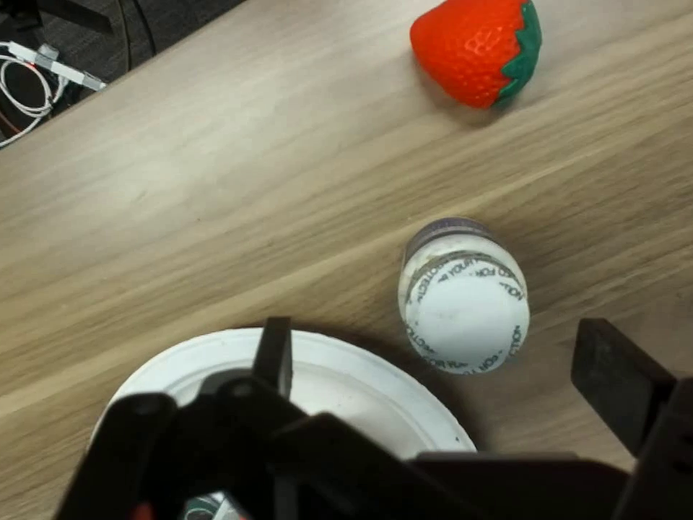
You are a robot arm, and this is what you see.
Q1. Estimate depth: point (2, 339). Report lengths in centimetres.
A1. About 29.8 centimetres.

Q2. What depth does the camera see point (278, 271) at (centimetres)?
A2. About 26.7 centimetres.

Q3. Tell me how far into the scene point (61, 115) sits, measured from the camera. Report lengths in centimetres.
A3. About 26.6 centimetres.

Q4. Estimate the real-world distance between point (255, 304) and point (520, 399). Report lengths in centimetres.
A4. About 14.1 centimetres.

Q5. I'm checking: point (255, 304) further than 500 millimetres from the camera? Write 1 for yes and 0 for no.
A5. 0

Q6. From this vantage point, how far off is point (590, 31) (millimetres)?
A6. About 225 millimetres.

